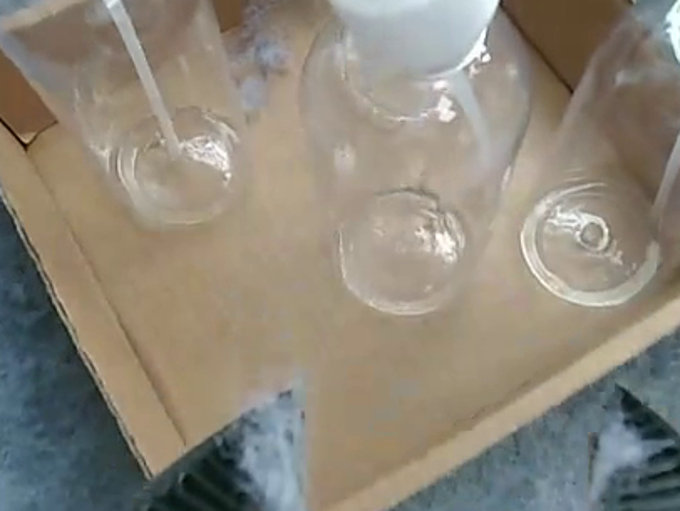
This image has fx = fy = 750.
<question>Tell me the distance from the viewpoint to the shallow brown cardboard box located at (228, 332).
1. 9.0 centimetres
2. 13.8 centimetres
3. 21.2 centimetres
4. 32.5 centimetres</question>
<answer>3. 21.2 centimetres</answer>
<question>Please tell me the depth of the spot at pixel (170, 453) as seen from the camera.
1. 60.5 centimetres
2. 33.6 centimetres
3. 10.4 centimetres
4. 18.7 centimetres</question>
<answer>4. 18.7 centimetres</answer>
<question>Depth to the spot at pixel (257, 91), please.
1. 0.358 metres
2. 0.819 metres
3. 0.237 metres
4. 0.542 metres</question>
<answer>3. 0.237 metres</answer>
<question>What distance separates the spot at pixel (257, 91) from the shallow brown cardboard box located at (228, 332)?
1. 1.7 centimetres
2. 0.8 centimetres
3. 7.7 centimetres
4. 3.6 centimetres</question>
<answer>3. 7.7 centimetres</answer>
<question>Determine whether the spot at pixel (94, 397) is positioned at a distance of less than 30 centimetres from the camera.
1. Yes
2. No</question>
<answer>1. Yes</answer>
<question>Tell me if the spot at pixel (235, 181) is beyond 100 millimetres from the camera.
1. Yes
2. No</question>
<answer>1. Yes</answer>
